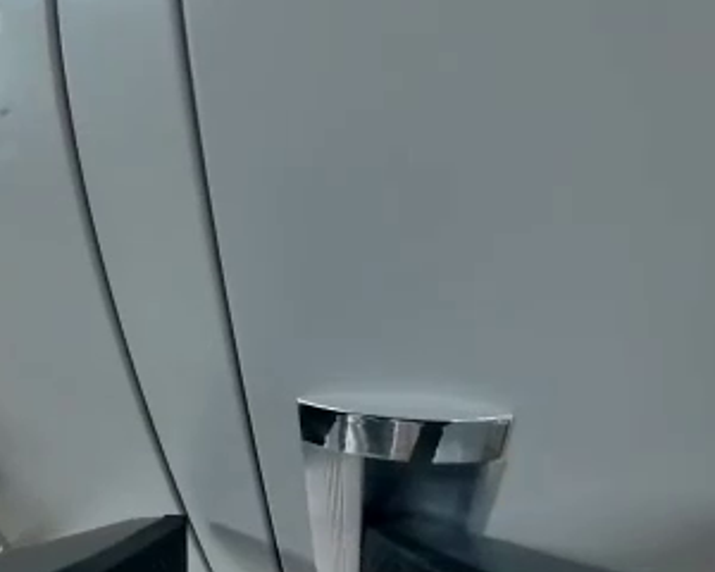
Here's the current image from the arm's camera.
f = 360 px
depth to the surface at (77, 291) - 71 mm
far object the surface at (315, 485) vs the surface at (582, 79) - The surface at (315, 485)
the surface at (446, 168) depth from viewpoint - 48 mm
the surface at (446, 168) distance from the surface at (315, 485) - 65 mm
lens-to-surface at (446, 411) distance - 66 mm
